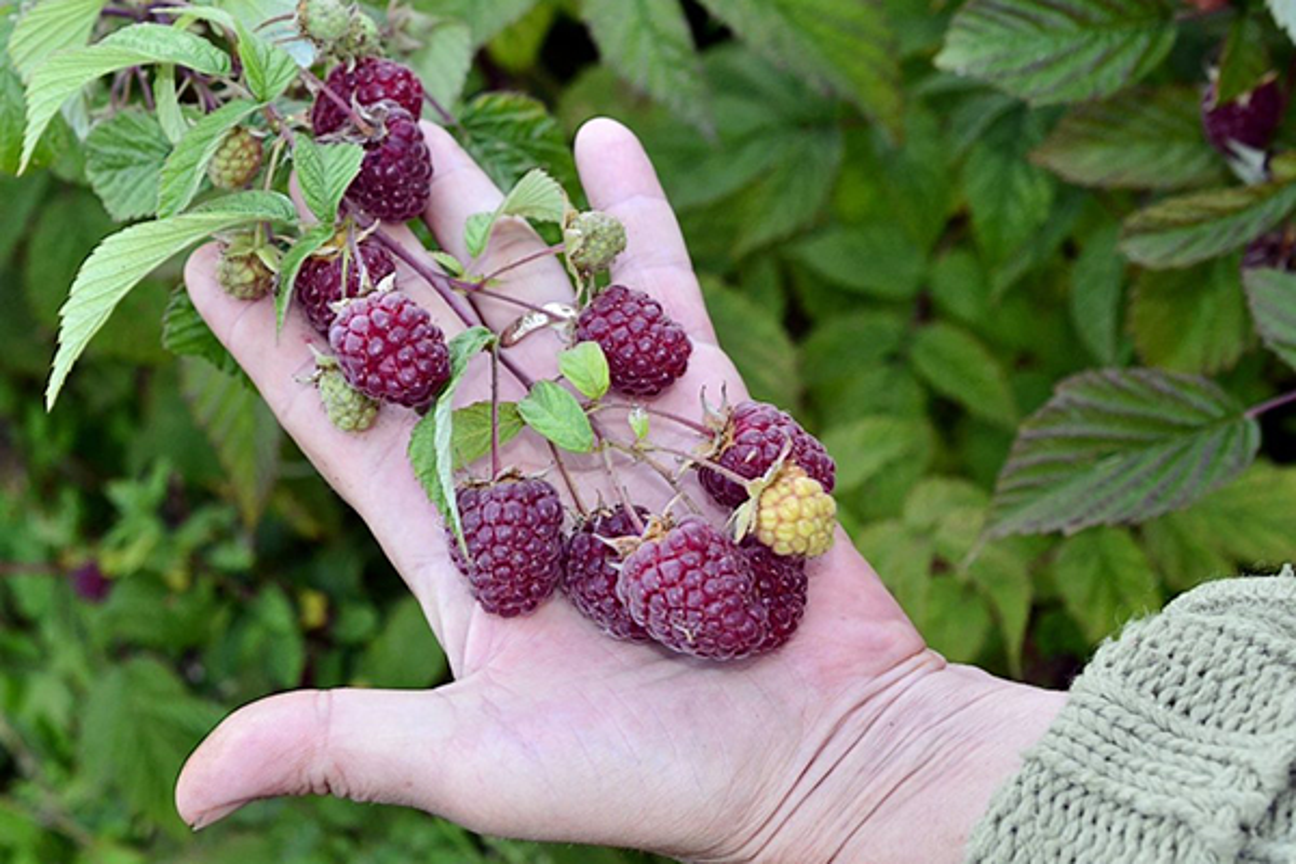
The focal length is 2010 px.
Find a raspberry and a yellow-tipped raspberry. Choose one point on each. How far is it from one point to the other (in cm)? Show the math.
Raspberry: pixel (696, 592), depth: about 31.3 cm
Yellow-tipped raspberry: pixel (795, 515), depth: about 32.4 cm
Gap in the image plane: about 2.0 cm
Depth gap = 32.4 - 31.3 = 1.1 cm
Straight-line distance = sqrt(gap in the image plane^2 + depth gap^2) = sqrt(2.0^2 + 1.1^2) = 2.3 cm
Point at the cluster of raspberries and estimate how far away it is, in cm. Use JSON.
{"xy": [664, 554], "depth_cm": 31.8}
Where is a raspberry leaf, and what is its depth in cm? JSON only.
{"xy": [1119, 452], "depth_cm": 38.7}
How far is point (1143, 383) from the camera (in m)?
0.389
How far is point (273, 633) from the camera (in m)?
0.510
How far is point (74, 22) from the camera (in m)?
0.326
